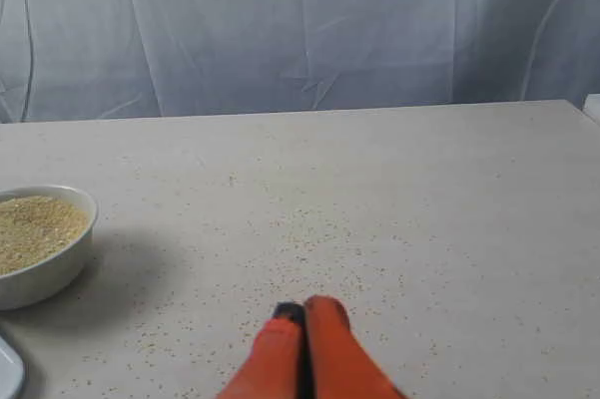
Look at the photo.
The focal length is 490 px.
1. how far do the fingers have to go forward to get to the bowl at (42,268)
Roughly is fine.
Around 8 inches.
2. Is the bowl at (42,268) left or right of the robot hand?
Left.
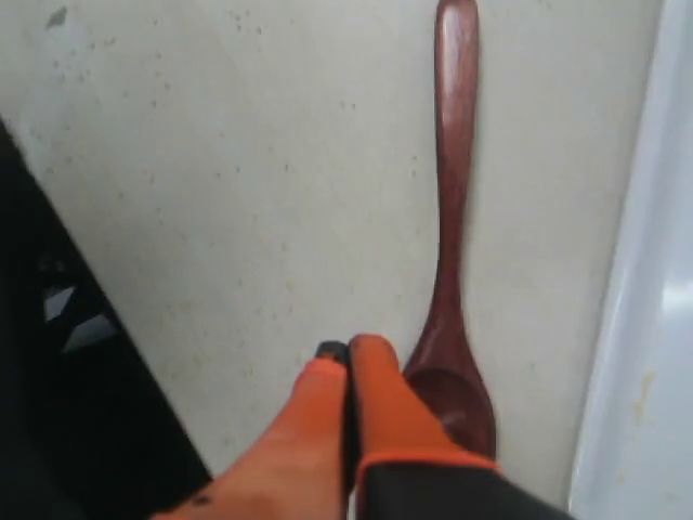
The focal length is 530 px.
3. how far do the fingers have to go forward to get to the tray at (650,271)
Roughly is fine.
Around 3 inches.
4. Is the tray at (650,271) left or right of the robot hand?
Right.
